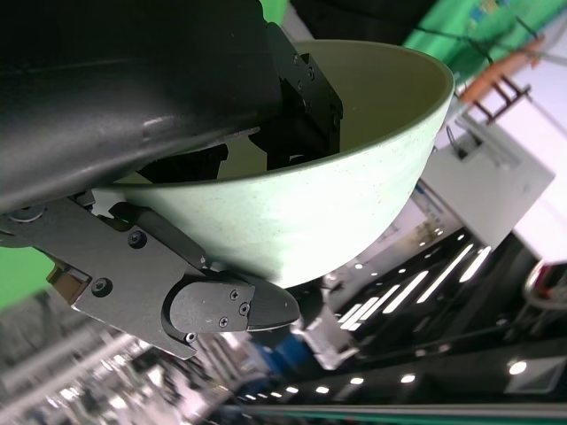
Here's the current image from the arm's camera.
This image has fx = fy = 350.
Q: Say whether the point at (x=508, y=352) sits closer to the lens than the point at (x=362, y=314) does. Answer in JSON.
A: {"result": true}
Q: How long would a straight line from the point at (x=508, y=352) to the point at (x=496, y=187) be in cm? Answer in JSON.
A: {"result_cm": 387}
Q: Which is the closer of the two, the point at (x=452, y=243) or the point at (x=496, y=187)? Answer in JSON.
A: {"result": "point at (x=496, y=187)"}
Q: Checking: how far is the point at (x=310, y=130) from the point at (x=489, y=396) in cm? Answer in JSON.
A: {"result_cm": 468}
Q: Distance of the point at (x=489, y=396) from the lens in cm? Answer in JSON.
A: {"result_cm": 372}
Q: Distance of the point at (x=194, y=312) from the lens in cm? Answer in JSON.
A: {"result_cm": 10}
